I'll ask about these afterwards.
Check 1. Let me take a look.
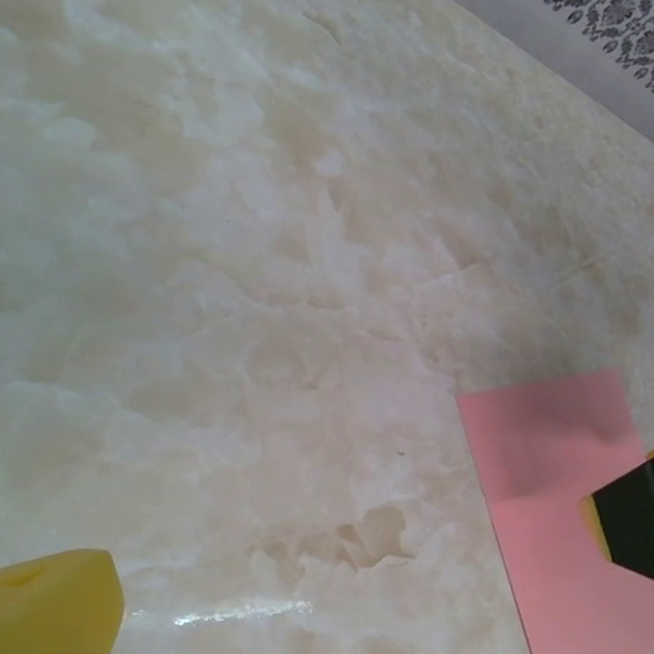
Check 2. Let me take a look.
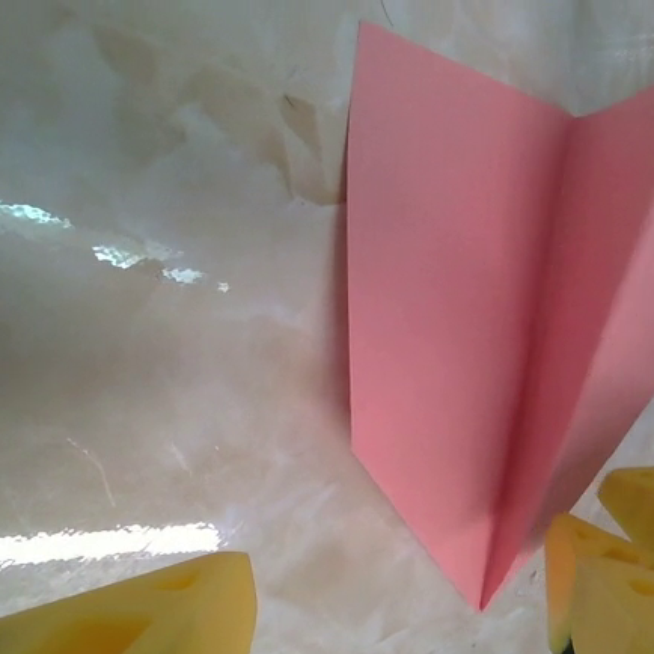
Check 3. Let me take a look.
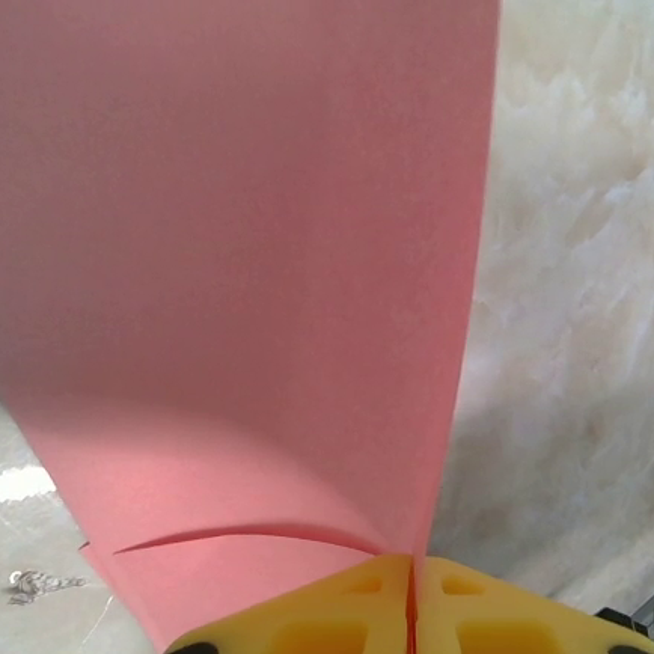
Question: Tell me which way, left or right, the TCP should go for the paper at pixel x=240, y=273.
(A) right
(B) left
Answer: (B)

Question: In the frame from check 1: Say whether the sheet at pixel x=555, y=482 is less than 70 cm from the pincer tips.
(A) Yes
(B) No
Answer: (A)

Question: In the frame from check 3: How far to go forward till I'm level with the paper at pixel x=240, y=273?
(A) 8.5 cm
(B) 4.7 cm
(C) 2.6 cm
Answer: (B)

